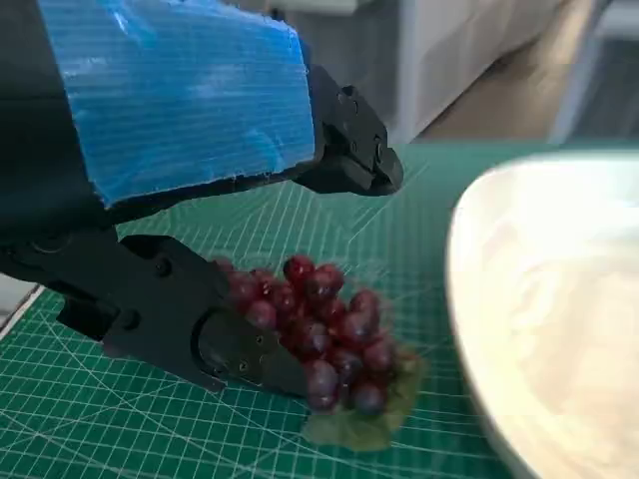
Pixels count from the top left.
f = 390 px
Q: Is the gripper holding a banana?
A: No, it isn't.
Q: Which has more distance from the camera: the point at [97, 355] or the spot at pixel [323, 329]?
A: point at [97, 355]
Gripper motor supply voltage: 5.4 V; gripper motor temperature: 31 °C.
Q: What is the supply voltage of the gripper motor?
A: The gripper motor's supply voltage is 5.4 V.
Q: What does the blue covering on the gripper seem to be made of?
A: Adhesive tape
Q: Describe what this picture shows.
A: A black robot gripper with blue tape on it reaches toward a bunch of dark red grapes on a green gridded mat, beside a white bowl.
